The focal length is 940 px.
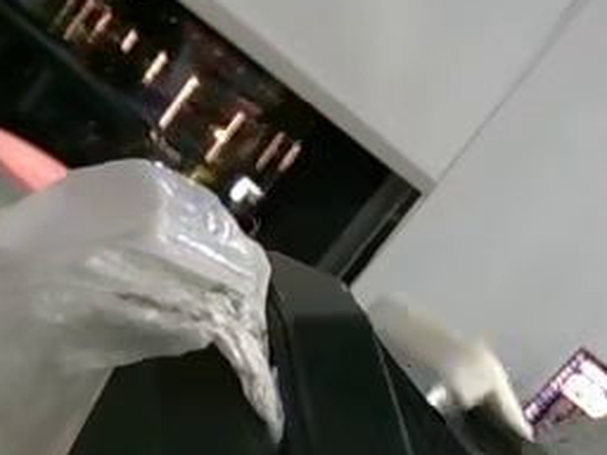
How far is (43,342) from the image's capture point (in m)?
0.07

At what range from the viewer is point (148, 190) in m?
0.08

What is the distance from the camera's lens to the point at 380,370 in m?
0.07

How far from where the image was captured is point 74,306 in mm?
72

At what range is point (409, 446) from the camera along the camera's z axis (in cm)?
6.8

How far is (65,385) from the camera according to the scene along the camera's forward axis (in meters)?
0.08
